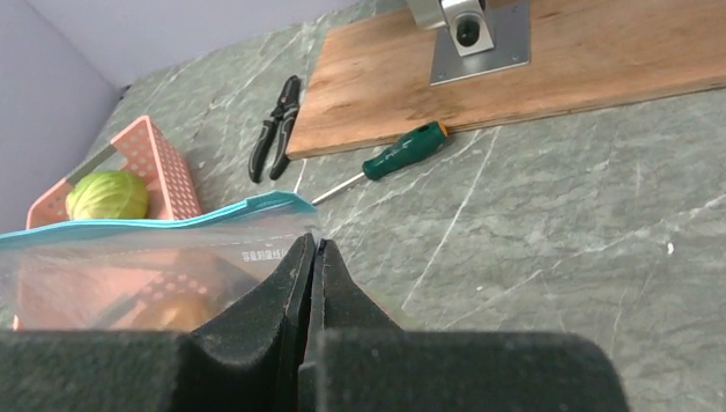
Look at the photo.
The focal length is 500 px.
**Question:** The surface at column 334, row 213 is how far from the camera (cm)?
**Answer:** 50.3 cm or so.

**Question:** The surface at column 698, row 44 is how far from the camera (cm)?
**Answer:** 40.8 cm or so.

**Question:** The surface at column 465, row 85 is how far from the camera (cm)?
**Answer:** 50.1 cm or so.

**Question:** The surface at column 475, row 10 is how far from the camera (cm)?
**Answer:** 47.4 cm or so.

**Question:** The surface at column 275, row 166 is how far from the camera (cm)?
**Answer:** 57.3 cm or so.

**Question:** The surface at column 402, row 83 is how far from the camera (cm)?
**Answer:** 54.8 cm or so.

